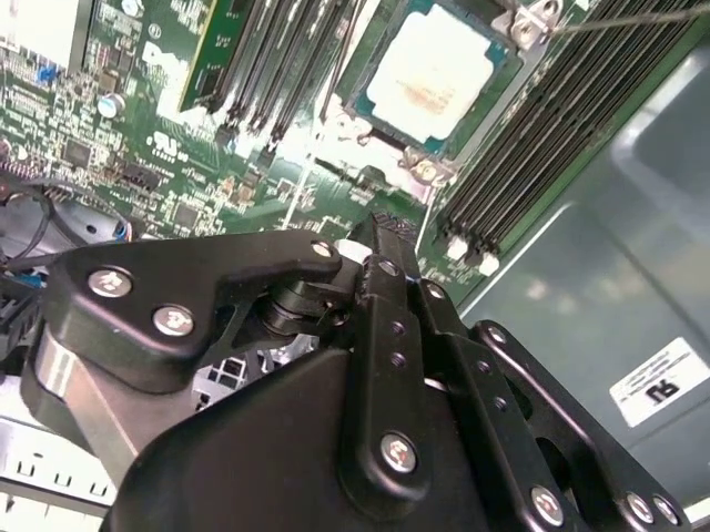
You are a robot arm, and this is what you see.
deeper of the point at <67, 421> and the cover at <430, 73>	the cover at <430, 73>
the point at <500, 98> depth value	8 inches
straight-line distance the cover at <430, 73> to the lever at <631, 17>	3 inches
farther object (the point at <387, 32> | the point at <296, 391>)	the point at <387, 32>
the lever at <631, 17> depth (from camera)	7 inches
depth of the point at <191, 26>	7 inches
